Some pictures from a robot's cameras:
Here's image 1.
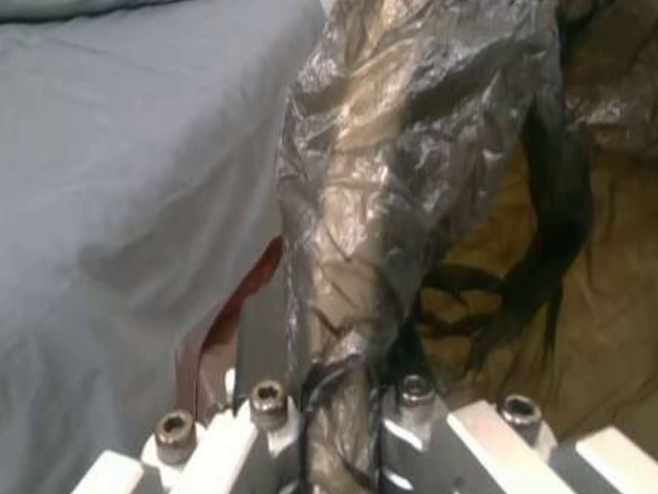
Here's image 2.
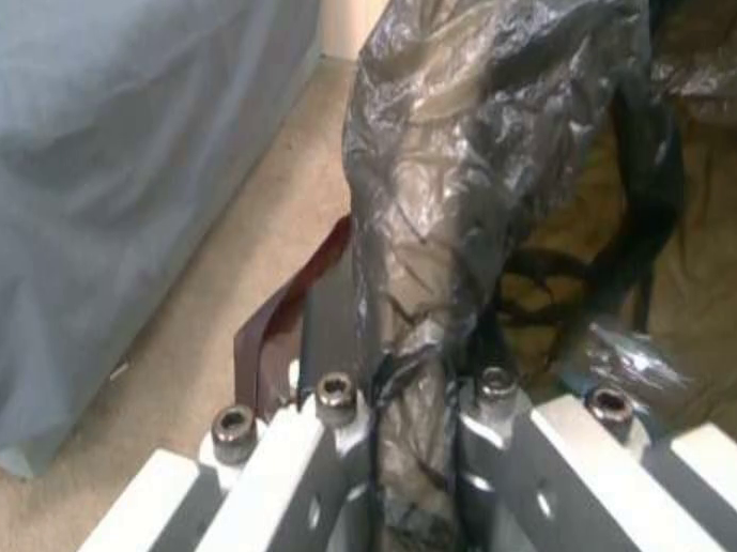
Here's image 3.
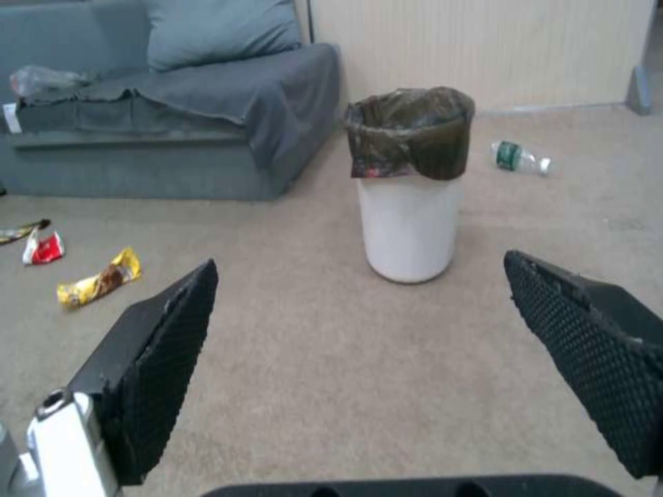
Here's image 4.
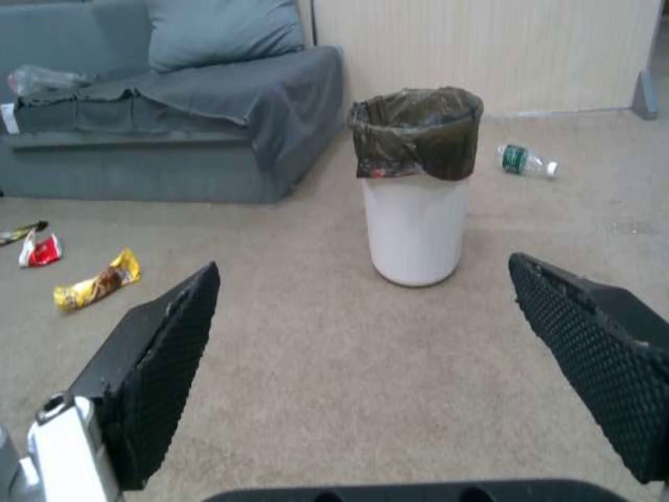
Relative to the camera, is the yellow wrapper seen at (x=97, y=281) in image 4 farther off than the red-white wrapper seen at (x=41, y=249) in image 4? no
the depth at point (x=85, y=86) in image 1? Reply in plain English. About 0.548 m.
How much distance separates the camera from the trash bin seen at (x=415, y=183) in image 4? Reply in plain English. It's about 0.623 m away.
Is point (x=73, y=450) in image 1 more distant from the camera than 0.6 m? no
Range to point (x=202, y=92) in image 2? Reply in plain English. Approximately 0.524 m.
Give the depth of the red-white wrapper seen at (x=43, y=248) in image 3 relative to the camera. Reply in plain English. It's roughly 1.032 m from the lens.
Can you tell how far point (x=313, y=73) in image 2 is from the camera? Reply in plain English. I'd say 1.023 m.
